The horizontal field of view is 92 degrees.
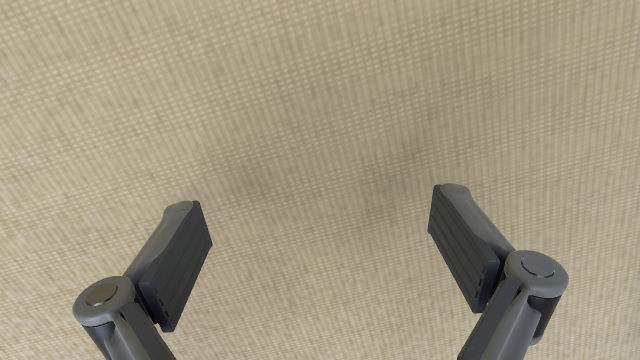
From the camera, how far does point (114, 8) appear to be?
0.13m

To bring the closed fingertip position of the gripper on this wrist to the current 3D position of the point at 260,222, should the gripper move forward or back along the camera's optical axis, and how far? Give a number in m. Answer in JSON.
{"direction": "forward", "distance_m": 0.044}

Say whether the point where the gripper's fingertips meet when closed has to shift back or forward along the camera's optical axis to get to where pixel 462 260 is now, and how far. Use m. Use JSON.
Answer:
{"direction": "back", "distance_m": 0.028}

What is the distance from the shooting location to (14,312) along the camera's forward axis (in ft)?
0.66

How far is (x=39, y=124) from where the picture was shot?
0.504 ft

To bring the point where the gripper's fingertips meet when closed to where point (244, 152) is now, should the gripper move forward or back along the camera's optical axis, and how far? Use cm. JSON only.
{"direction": "forward", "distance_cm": 2.7}

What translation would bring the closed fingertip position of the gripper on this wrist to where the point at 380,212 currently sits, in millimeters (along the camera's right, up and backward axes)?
(36, -4, -43)

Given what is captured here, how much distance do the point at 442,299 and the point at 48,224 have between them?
0.24 m

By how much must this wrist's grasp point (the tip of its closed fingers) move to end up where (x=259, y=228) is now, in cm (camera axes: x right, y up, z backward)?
(-3.4, -1.3, -4.5)

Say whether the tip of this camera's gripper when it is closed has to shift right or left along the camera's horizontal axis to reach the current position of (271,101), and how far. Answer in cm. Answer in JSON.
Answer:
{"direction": "left", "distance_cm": 2.3}

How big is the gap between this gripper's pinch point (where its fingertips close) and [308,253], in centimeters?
6.1

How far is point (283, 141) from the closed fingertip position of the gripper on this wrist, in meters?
0.05

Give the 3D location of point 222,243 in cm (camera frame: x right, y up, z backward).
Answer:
(-5.8, -3.8, -18.5)

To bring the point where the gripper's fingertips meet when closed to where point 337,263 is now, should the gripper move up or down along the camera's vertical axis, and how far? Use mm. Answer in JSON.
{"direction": "down", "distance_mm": 37}

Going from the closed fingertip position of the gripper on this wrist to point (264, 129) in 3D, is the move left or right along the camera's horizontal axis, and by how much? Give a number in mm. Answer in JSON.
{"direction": "left", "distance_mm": 27}

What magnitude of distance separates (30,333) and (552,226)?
342mm

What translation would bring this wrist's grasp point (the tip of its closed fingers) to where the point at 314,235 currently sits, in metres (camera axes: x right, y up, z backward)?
(-0.002, -0.018, -0.048)

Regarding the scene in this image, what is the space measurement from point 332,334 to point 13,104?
0.729 feet

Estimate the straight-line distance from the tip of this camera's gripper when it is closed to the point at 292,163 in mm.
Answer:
40

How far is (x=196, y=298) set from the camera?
201mm
